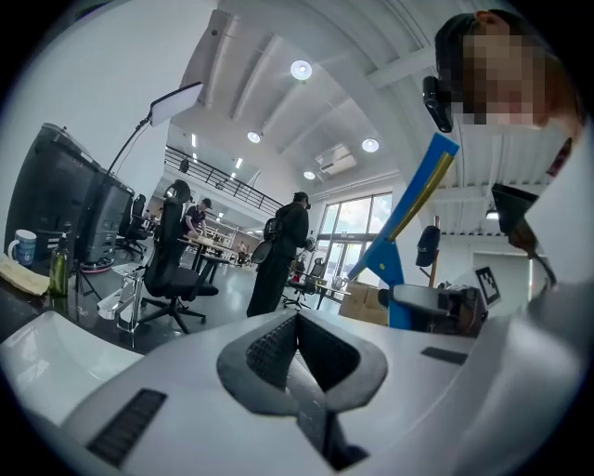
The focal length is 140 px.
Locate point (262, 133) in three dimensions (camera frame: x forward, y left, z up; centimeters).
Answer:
(517.4, 150.6, 457.7)

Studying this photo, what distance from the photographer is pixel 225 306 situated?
181.0 cm

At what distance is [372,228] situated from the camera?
477.4cm

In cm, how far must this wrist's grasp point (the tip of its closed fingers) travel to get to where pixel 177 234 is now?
101.3

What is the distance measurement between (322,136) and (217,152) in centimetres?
513.2

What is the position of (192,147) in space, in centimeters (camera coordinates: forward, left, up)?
(542.7, 532.0, 466.1)

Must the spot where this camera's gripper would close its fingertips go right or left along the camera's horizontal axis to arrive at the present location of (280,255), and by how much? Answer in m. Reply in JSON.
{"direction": "left", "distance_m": 0.169}

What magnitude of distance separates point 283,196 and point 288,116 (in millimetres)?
3713

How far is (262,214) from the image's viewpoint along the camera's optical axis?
613.7 centimetres

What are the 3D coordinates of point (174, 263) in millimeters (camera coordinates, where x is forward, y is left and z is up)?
(777, 836, -172)

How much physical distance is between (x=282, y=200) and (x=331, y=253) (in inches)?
143.65

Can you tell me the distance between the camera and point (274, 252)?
1396 millimetres

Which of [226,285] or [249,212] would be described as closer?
[226,285]

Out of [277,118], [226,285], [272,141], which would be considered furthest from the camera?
[272,141]

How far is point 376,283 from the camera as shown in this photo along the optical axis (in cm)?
393.4

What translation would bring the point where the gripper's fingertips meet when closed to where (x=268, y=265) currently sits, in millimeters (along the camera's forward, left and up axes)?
(1276, 293, -219)

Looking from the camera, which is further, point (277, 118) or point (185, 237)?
point (277, 118)

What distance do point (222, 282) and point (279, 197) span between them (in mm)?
5209

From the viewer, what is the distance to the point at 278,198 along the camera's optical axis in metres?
7.020

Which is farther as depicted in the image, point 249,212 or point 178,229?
point 249,212

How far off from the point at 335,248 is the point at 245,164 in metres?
6.098

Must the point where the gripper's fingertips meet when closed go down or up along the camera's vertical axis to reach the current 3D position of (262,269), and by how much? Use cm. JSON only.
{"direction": "down", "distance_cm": 26.6}

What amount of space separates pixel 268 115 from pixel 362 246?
252.10 inches

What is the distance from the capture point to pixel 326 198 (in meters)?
6.671

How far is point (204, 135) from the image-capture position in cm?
486.4

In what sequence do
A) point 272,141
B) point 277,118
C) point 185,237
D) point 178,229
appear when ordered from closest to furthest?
point 178,229 < point 185,237 < point 277,118 < point 272,141

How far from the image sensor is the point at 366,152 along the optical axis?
14.807 ft
